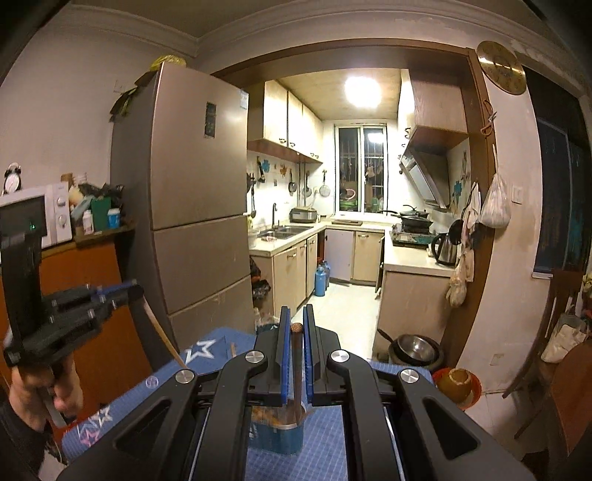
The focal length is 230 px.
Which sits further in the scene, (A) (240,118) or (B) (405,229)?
(B) (405,229)

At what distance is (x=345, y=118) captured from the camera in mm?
2822

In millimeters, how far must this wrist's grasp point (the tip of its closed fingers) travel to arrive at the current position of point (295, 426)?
305

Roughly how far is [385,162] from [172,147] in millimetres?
3008

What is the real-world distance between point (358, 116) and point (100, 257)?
3238 mm

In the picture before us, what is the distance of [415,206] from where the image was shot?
2.744 m

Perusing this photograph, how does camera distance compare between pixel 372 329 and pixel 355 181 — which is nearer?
pixel 372 329

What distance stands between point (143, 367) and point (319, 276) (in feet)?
6.969

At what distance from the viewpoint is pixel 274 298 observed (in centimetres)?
176.9

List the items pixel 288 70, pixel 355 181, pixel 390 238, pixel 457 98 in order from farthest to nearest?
pixel 355 181
pixel 390 238
pixel 288 70
pixel 457 98

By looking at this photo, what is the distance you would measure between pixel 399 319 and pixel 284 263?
997 mm

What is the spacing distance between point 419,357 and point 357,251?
70.34 inches

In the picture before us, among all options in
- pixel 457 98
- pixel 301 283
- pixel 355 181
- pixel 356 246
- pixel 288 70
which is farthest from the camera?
pixel 355 181

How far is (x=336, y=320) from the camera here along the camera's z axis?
7.115 ft

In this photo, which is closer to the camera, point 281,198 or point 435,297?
point 435,297

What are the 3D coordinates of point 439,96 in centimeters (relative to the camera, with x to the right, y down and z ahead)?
(88.7, -95.7, 94.6)

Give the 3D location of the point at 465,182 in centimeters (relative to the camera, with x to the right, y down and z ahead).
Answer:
(115.6, -47.2, 117.7)

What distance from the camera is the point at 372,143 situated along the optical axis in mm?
2937

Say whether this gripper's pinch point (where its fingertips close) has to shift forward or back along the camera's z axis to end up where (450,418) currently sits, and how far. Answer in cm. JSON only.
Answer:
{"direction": "back", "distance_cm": 9.0}

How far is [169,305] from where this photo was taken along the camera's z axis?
803mm

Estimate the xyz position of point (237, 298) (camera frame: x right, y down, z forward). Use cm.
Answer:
(-31.0, 25.3, 118.9)

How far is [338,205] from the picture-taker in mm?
3385

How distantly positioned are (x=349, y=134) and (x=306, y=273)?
2184 millimetres

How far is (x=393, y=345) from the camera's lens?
1.246 metres

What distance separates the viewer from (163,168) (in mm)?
703

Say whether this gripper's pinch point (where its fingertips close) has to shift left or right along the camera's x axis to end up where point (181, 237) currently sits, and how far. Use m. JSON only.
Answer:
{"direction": "left", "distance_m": 0.456}

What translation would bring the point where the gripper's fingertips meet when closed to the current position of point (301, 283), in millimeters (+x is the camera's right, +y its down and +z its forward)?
(61, 279, 2165)
